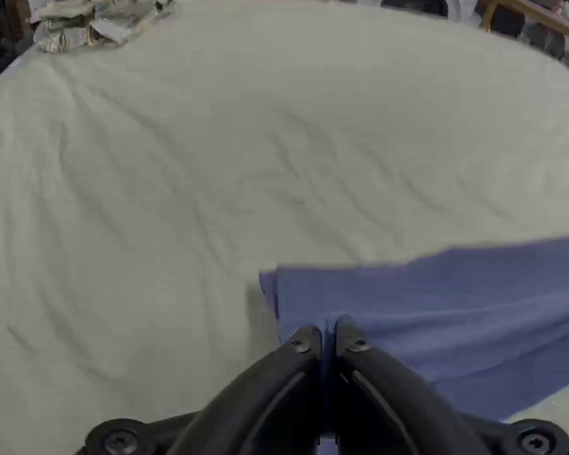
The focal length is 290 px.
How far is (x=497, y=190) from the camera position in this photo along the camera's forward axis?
27.5 centimetres

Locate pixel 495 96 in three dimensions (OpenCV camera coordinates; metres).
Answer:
(0.386, -0.238, 0.401)

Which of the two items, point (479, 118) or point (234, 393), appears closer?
point (234, 393)

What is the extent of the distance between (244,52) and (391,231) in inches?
14.98

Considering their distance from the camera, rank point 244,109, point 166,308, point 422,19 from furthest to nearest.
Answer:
point 422,19, point 244,109, point 166,308

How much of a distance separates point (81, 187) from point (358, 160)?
11.62 inches

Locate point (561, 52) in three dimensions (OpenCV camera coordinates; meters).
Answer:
(2.132, -1.335, 1.237)

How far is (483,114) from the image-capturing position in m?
0.36

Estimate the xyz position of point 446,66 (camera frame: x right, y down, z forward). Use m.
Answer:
(0.315, -0.318, 0.451)

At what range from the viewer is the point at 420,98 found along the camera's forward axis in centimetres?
36.7

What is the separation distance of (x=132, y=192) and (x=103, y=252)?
0.214 ft

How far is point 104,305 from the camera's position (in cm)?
20.1

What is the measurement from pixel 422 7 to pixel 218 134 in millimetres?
1346

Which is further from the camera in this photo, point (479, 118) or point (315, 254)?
point (479, 118)

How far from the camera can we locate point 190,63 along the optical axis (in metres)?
0.40

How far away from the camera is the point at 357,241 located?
9.36 inches

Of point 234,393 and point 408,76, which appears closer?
point 234,393

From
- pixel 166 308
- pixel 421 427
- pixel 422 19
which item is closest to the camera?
pixel 421 427

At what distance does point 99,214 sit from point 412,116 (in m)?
0.38

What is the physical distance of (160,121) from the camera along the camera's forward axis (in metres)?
0.31

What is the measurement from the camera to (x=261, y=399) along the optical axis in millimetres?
69

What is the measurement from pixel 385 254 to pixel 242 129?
0.20 metres

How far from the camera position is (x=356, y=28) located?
53.1 centimetres
